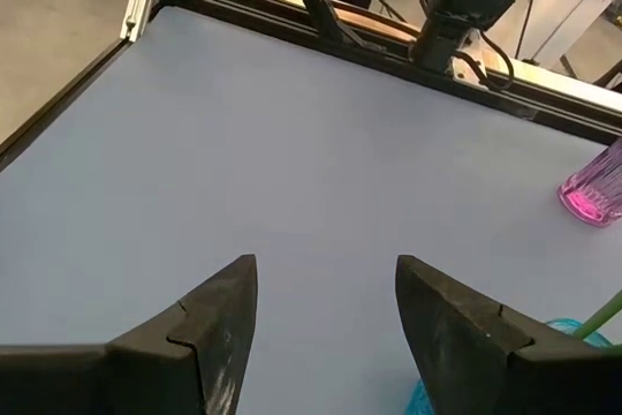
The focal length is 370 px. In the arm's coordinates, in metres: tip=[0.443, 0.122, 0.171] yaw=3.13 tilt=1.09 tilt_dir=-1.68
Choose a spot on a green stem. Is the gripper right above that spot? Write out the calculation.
Green stem: pixel (599, 318)
Going straight down, the gripper lands at: (259, 411)
Error right in the picture ≈ 0.126 m
Error up in the picture ≈ 0.009 m
Picture right, in the arm's axes = (cos(yaw), sin(yaw)) = (cos(3.13), sin(3.13)) = (-1.000, 0.012)
Picture up, in the arm's axes = (-sin(yaw), cos(yaw)) = (-0.012, -1.000)
Move = error right × picture right + error up × picture up = 0.126 × (-1.000, 0.012) + 0.009 × (-0.012, -1.000) = (-0.126, -0.007) m
Target = tip + move = (0.443, 0.122) + (-0.126, -0.007) = (0.317, 0.115) m
Length of the move = √((-0.126)² + (-0.007)²) = 0.126 m
Lined up (within 0.02 m)? 0.126 ≥ 0.02, so no
